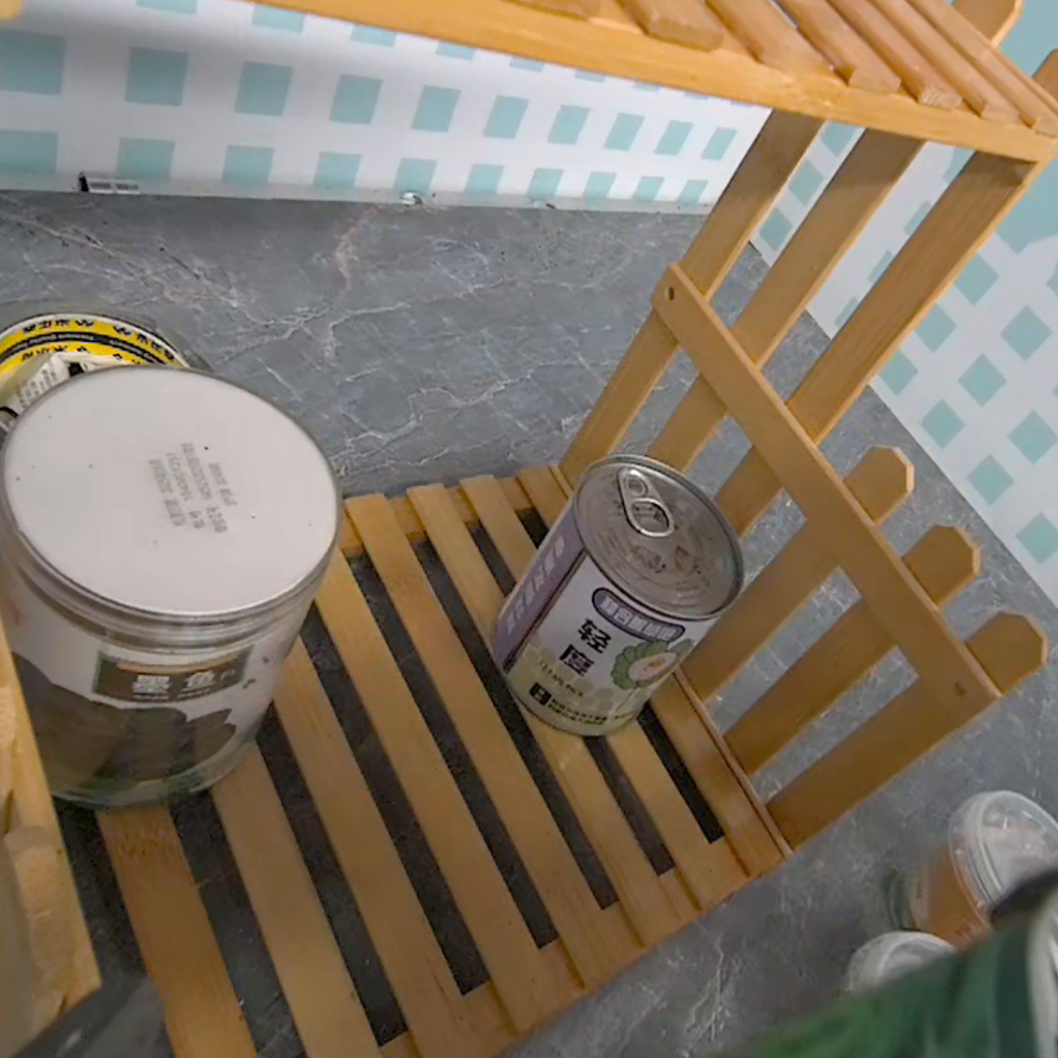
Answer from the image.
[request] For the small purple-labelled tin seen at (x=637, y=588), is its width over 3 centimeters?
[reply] yes
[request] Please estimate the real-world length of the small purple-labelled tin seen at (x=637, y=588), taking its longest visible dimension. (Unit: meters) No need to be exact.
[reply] 0.11 meters end to end.
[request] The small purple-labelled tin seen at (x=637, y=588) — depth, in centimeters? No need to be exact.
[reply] Somewhere near 34 centimeters.
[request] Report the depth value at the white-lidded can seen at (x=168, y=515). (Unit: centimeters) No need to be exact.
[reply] I'd say 24 centimeters.
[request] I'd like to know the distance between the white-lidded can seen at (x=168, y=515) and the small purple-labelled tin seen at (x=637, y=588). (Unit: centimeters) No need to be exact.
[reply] Estimated: 16 centimeters.
